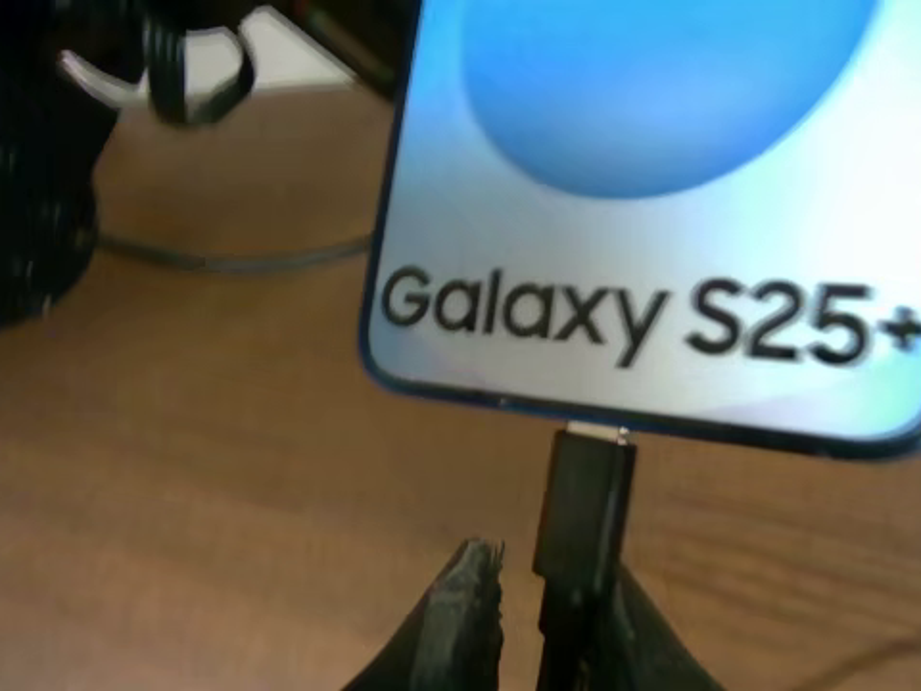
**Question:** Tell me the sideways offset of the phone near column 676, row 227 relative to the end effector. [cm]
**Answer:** 1.6 right

